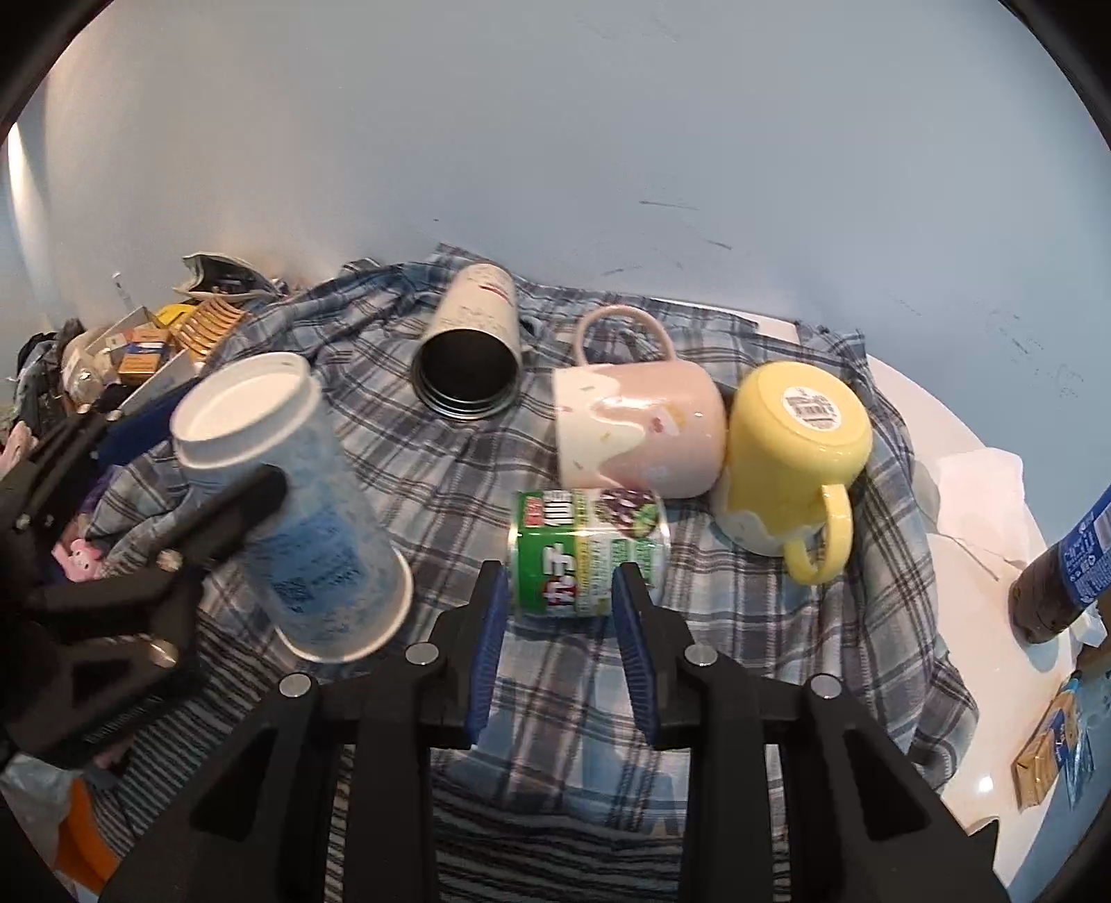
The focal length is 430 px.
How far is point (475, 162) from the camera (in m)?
0.377
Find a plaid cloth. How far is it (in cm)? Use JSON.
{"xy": [561, 747], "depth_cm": 17.8}
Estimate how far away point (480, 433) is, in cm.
32.3
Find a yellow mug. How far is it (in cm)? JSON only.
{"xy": [800, 431], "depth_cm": 18.4}
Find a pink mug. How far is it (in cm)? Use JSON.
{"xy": [646, 424], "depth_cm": 21.7}
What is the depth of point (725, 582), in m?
0.231
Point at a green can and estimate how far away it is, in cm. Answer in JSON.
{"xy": [569, 537], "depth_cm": 18.6}
